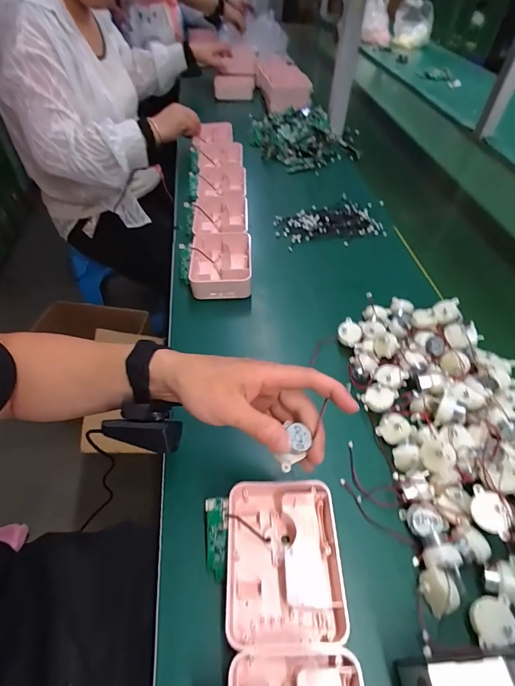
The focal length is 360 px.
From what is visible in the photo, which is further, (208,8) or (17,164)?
(17,164)

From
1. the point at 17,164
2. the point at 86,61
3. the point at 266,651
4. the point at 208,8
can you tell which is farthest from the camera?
the point at 17,164

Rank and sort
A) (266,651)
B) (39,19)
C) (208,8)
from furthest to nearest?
1. (208,8)
2. (39,19)
3. (266,651)

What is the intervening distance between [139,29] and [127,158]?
3.368ft

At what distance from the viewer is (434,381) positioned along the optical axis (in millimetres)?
425

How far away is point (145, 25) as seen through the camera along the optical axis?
140.5 cm

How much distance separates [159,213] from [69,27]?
17.48 inches

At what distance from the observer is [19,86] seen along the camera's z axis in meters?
0.729

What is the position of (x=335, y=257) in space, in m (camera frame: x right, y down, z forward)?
(0.158, -0.175, 0.735)

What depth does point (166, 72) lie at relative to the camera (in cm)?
124.1

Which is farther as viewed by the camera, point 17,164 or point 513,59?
point 17,164

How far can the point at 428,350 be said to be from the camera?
45.9cm

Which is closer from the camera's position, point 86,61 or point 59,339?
point 59,339

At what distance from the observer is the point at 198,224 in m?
0.670

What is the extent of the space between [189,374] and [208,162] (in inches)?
27.19

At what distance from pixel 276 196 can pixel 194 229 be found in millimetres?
399

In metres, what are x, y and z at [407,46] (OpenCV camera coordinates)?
(0.666, -1.320, 1.607)

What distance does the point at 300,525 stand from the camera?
369 millimetres

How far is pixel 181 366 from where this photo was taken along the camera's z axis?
12.70 inches

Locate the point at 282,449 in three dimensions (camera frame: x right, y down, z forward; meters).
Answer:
(0.020, 0.086, 0.290)

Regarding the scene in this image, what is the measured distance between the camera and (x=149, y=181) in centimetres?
104.6

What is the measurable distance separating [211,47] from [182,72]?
163mm

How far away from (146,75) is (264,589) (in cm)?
136.8
